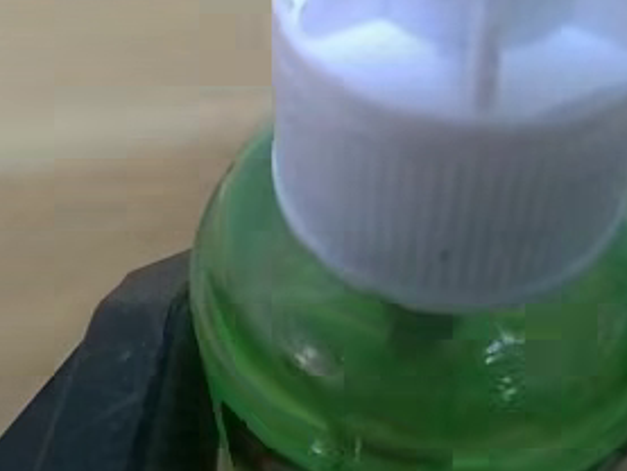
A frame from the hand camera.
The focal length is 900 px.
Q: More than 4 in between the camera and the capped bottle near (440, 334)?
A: no
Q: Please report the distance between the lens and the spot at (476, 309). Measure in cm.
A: Approximately 6.2 cm.
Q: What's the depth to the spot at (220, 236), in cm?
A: I'd say 7.4 cm.
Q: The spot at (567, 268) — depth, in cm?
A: The camera is 6.3 cm from the spot at (567, 268).
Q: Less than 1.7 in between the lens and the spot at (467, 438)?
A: no
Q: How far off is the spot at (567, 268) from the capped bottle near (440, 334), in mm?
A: It comes to 10 mm.
